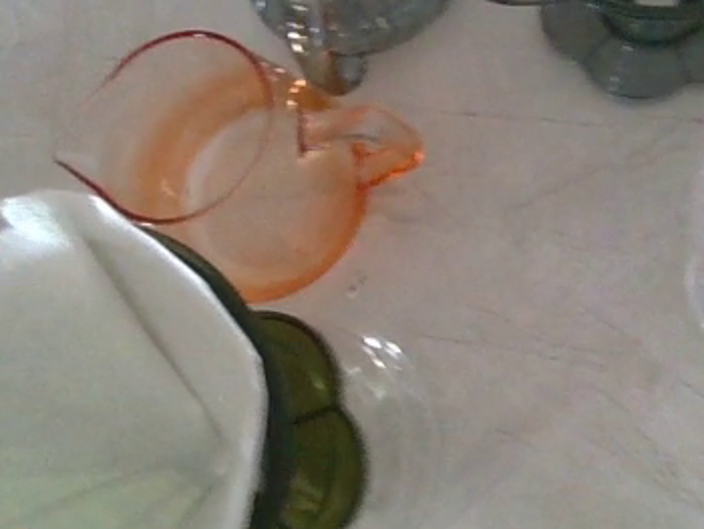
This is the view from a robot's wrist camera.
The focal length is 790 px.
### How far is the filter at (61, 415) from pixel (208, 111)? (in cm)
21.1 cm

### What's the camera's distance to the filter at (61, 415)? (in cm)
20.5 cm

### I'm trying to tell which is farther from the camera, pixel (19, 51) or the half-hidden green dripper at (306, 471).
pixel (19, 51)

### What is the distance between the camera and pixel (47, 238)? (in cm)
17.5 cm

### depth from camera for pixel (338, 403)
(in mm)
234 mm

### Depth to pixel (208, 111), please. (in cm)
38.4 cm

